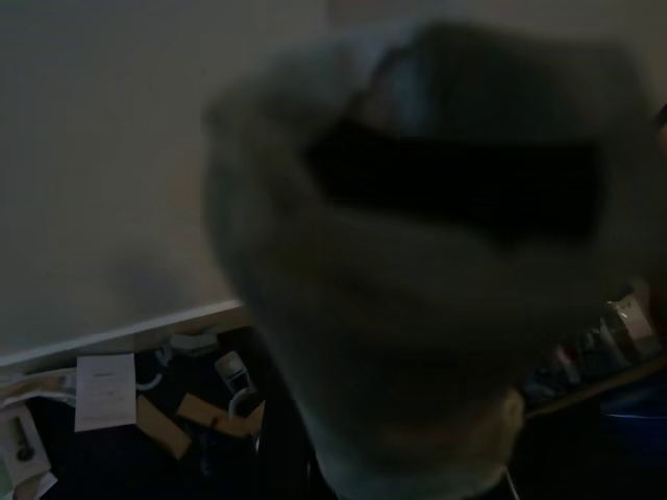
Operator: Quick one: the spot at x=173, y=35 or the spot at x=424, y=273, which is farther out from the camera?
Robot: the spot at x=173, y=35
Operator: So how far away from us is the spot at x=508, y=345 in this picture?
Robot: 0.078 meters
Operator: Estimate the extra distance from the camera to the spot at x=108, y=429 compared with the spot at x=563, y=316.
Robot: 0.591 meters
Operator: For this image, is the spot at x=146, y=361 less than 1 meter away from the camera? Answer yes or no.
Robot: yes
